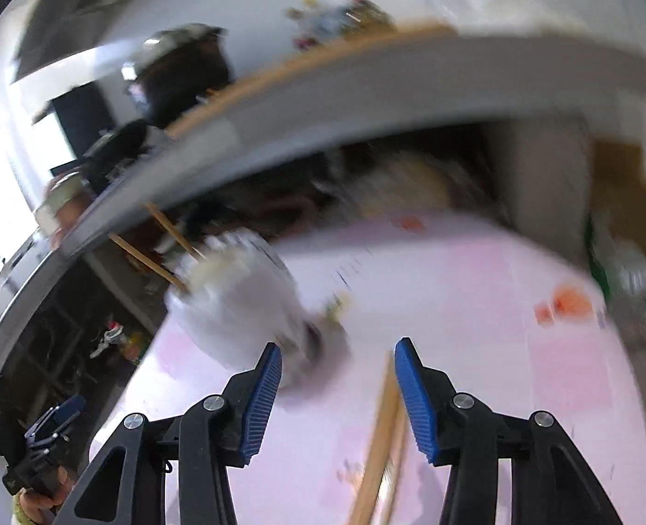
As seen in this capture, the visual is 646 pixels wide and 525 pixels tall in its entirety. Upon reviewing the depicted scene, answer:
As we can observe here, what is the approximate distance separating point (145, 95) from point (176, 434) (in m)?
0.743

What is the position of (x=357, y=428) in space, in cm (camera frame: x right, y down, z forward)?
(3.3, 16.8, 25.3)

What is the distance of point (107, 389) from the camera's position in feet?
4.000

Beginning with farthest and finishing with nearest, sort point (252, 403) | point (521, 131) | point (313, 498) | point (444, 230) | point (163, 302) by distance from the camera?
1. point (163, 302)
2. point (444, 230)
3. point (521, 131)
4. point (313, 498)
5. point (252, 403)

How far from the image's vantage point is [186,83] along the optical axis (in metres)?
0.510

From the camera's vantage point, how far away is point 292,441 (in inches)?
10.46

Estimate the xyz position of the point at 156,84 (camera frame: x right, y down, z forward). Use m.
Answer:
(-0.392, -0.420, 0.485)

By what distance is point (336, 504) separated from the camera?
0.195 meters

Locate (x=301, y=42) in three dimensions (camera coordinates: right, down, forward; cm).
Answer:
(-7.1, -64.3, 65.2)

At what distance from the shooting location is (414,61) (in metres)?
0.245

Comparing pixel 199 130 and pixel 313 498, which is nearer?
pixel 313 498

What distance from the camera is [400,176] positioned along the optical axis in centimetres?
49.9

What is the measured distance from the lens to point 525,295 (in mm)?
284

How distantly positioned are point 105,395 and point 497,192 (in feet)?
6.624

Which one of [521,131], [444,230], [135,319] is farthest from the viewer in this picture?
[135,319]

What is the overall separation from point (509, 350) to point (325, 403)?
211mm

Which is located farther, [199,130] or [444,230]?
[444,230]

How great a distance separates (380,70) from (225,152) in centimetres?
24.6

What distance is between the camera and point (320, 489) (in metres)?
0.213

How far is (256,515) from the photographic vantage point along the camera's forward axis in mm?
202

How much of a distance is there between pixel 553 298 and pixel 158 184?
0.648 metres

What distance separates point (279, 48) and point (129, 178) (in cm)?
60.7
